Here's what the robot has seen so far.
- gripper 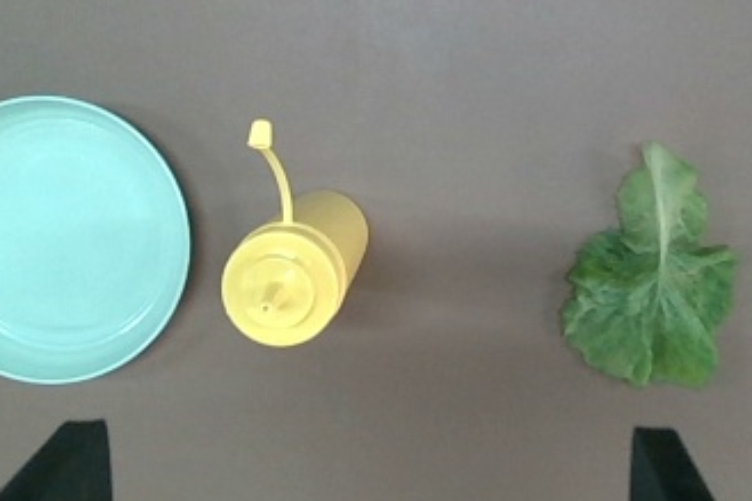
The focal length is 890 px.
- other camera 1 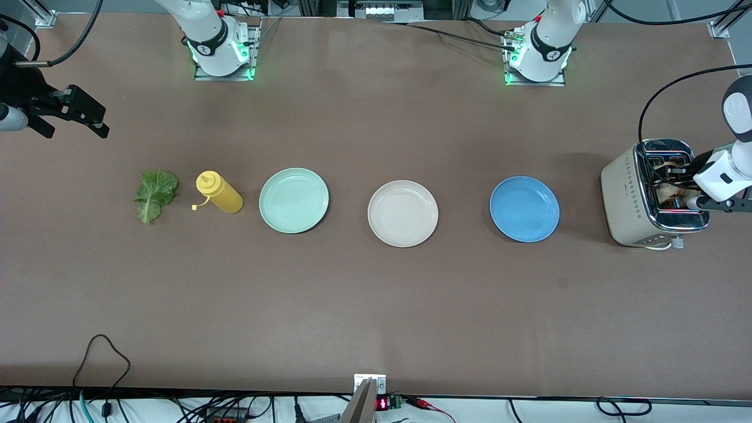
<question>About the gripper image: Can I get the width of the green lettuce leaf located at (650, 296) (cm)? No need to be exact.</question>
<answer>About 11 cm</answer>
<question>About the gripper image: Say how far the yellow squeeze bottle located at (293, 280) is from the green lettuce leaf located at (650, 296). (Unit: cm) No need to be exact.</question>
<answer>About 27 cm</answer>
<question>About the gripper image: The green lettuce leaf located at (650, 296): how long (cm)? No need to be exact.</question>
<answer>About 16 cm</answer>
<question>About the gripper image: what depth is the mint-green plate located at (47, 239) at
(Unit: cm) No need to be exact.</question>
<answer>About 62 cm</answer>
